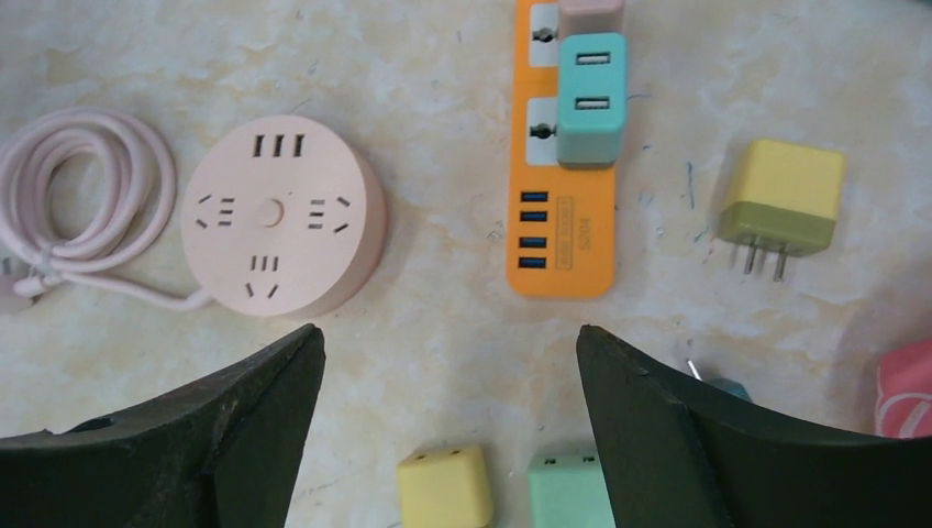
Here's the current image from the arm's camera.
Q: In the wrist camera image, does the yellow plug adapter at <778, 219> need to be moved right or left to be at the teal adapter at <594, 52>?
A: left
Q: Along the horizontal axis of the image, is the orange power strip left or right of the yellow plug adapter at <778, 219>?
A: left
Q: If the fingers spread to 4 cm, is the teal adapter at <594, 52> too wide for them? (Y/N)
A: N
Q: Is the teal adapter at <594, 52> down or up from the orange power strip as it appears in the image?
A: up
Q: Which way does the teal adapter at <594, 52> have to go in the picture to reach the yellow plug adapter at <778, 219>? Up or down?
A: down
